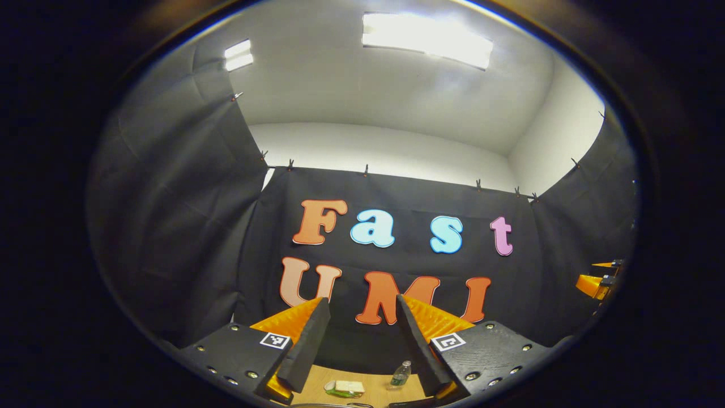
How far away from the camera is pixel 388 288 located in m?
0.71

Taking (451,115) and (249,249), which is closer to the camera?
(249,249)

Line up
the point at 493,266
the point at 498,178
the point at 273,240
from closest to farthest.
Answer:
the point at 493,266 → the point at 273,240 → the point at 498,178

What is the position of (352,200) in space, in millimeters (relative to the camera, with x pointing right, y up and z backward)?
(-54, 33, -981)

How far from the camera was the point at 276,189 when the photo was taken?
1017mm

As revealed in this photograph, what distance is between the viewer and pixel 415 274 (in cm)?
72.5

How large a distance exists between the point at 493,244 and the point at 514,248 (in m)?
0.12

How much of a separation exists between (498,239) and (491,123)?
7.431 ft

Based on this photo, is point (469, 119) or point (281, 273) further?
point (469, 119)

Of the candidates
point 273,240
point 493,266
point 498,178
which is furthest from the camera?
point 498,178

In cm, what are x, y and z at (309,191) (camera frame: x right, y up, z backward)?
(-31.1, 9.6, -102.7)

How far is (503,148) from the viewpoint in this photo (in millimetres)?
2097

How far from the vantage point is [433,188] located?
102.3 cm

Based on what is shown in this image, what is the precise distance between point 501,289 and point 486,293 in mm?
80

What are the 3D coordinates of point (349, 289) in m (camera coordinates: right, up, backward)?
(-0.056, -0.418, -0.727)

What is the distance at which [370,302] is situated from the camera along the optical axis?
690 mm

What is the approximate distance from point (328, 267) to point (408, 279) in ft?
1.18

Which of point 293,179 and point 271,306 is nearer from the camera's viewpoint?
point 271,306

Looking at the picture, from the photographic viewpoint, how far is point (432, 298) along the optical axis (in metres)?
0.64

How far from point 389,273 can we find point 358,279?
0.472ft

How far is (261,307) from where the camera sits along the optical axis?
25.92 inches

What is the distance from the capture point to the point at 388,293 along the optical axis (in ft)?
2.30

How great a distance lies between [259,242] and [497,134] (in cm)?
315.1
